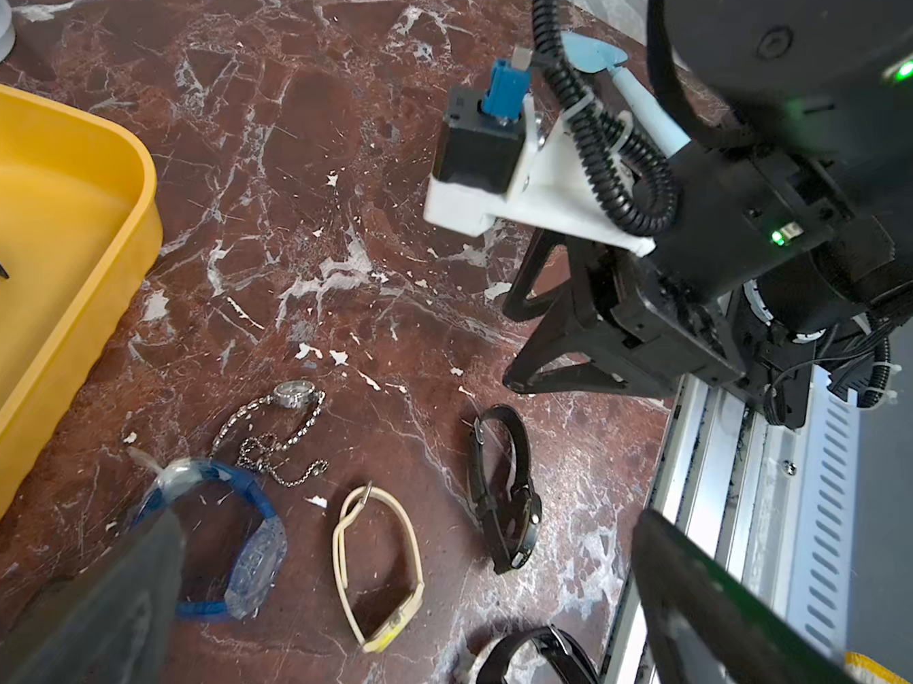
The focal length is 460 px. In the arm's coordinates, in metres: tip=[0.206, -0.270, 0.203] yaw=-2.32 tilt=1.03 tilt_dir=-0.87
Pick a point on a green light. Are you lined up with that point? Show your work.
Green light: pixel (905, 71)
Spot straight below the gripper: (346, 559)
Offset right in the picture ~ 0.082 m
Offset up in the picture ~ 0.070 m
Picture right, in the arm's axes = (cos(yaw), sin(yaw)) = (cos(-2.32), sin(-2.32)) = (-0.681, -0.732)
Picture up, in the arm's axes = (-sin(yaw), cos(yaw)) = (0.732, -0.681)
Move = offset right * picture right + offset up * picture up = 0.082 * (-0.681, -0.732) + 0.070 * (0.732, -0.681) = (-0.005, -0.108) m
New position = tip + move = (0.206, -0.270) + (-0.005, -0.108) = (0.201, -0.378) m
Length of the move = sqrt((-0.005)**2 + (-0.108)**2) = 0.108 m
Lined up (within 0.02 m)? 0.108 >= 0.02, so no
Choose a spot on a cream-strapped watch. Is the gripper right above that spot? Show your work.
Cream-strapped watch: pixel (384, 566)
Spot straight below the gripper: (346, 559)
Offset right in the picture ~ 0.022 m
Offset up in the picture ~ -0.003 m
Picture right, in the arm's axes = (cos(yaw), sin(yaw)) = (cos(-2.32), sin(-2.32)) = (-0.681, -0.732)
Picture up, in the arm's axes = (-sin(yaw), cos(yaw)) = (0.732, -0.681)
Move = offset right * picture right + offset up * picture up = 0.022 * (-0.681, -0.732) + (-0.003) * (0.732, -0.681) = (-0.017, -0.014) m
New position = tip + move = (0.206, -0.270) + (-0.017, -0.014) = (0.189, -0.284) m
Length of the move = sqrt((-0.017)**2 + (-0.014)**2) = 0.022 m
Lined up (within 0.02 m)? 0.022 >= 0.02, so no
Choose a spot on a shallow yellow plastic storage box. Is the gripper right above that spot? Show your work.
Shallow yellow plastic storage box: pixel (93, 324)
Spot straight below the gripper: (346, 559)
Offset right in the picture ~ -0.148 m
Offset up in the picture ~ 0.103 m
Picture right, in the arm's axes = (cos(yaw), sin(yaw)) = (cos(-2.32), sin(-2.32)) = (-0.681, -0.732)
Picture up, in the arm's axes = (-sin(yaw), cos(yaw)) = (0.732, -0.681)
Move = offset right * picture right + offset up * picture up = -0.148 * (-0.681, -0.732) + 0.103 * (0.732, -0.681) = (0.176, 0.038) m
New position = tip + move = (0.206, -0.270) + (0.176, 0.038) = (0.382, -0.232) m
Length of the move = sqrt(0.176**2 + 0.038**2) = 0.180 m
Lined up (within 0.02 m)? 0.180 >= 0.02, so no
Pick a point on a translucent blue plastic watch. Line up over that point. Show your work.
Translucent blue plastic watch: pixel (255, 556)
Spot straight below the gripper: (346, 559)
Offset right in the picture ~ -0.047 m
Offset up in the picture ~ 0.000 m
Picture right, in the arm's axes = (cos(yaw), sin(yaw)) = (cos(-2.32), sin(-2.32)) = (-0.681, -0.732)
Picture up, in the arm's axes = (-sin(yaw), cos(yaw)) = (0.732, -0.681)
Move = offset right * picture right + offset up * picture up = -0.047 * (-0.681, -0.732) + 0.000 * (0.732, -0.681) = (0.032, 0.034) m
New position = tip + move = (0.206, -0.270) + (0.032, 0.034) = (0.238, -0.236) m
Length of the move = sqrt(0.032**2 + 0.034**2) = 0.047 m
Already lined up (within 0.02 m)? 0.047 >= 0.02, so no
